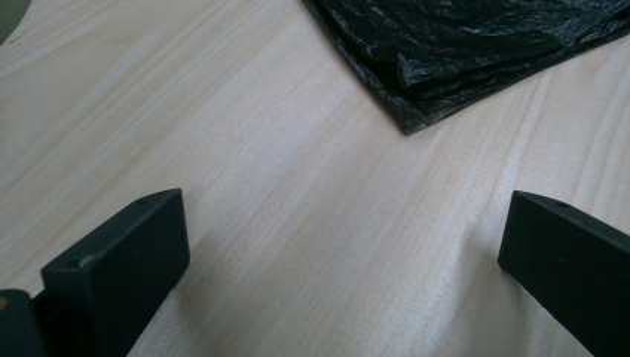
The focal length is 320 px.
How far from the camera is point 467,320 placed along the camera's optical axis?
91 millimetres

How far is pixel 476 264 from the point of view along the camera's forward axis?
0.322 feet

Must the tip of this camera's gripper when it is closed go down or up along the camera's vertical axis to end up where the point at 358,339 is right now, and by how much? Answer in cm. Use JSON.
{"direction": "down", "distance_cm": 3.8}

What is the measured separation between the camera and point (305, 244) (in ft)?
0.330

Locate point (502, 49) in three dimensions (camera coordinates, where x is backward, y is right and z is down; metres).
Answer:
(-0.137, 0.082, -0.055)

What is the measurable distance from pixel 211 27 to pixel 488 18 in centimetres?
12.5

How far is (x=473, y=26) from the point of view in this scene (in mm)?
142

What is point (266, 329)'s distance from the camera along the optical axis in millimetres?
90

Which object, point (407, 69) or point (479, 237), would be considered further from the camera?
point (407, 69)

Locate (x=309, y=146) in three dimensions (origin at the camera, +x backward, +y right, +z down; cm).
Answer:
(-11.7, -0.1, -1.1)

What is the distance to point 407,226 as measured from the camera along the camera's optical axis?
0.339 ft

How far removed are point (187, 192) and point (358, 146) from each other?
61mm

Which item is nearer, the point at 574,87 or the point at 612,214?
the point at 612,214

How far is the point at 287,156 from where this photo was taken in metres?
0.115

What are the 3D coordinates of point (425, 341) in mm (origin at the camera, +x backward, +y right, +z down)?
(-89, 31, 45)

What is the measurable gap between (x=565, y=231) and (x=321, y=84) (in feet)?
0.308

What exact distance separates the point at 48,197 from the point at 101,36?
3.04 inches

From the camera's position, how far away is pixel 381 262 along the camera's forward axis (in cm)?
9.8

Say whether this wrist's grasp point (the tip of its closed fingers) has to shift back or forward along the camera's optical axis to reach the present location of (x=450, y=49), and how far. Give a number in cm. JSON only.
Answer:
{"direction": "forward", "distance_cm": 2.4}

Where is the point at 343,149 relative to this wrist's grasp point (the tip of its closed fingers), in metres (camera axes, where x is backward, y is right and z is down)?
(-0.004, 0.000, -0.017)

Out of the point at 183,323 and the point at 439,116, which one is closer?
the point at 183,323

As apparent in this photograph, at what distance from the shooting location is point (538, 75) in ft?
0.438

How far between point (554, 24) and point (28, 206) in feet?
0.728

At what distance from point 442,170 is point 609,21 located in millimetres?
118

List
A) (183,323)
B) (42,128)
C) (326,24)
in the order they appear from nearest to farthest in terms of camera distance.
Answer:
1. (183,323)
2. (42,128)
3. (326,24)

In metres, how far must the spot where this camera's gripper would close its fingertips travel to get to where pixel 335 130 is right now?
0.026

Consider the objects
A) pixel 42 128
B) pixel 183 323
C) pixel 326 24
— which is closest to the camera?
pixel 183 323
